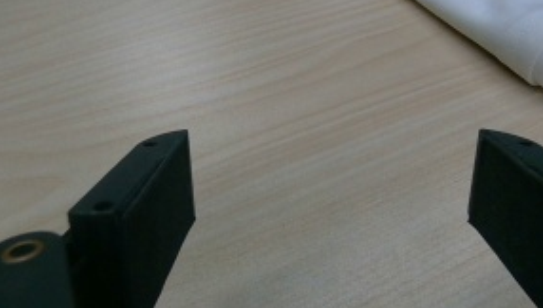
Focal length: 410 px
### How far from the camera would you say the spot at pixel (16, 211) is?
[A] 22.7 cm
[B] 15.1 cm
[B] 15.1 cm

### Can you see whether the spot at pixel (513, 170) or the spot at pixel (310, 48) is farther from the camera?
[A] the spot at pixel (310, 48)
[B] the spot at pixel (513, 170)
[A] the spot at pixel (310, 48)

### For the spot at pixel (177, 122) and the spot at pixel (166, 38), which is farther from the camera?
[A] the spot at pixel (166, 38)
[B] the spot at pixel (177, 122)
[A] the spot at pixel (166, 38)

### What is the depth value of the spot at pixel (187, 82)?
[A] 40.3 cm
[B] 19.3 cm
[B] 19.3 cm

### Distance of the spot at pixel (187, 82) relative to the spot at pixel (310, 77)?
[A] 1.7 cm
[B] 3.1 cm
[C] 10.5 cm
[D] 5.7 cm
[D] 5.7 cm

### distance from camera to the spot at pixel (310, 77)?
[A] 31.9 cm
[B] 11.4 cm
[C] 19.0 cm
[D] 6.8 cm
[C] 19.0 cm

